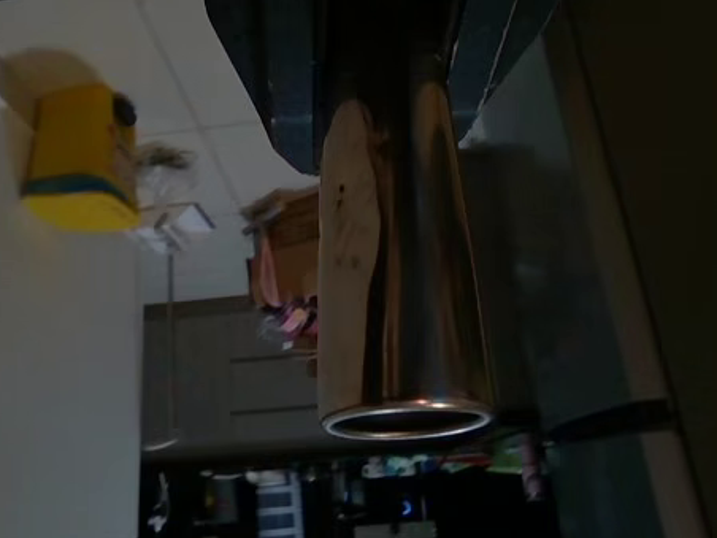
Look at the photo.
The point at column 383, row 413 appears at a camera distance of 6.9 cm.
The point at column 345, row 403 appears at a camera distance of 6.7 cm.
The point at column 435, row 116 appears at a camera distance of 7.0 cm.
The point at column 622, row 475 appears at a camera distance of 98.3 cm.
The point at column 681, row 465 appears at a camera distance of 88.8 cm.
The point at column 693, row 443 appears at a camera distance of 89.4 cm.
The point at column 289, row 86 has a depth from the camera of 7.4 cm.
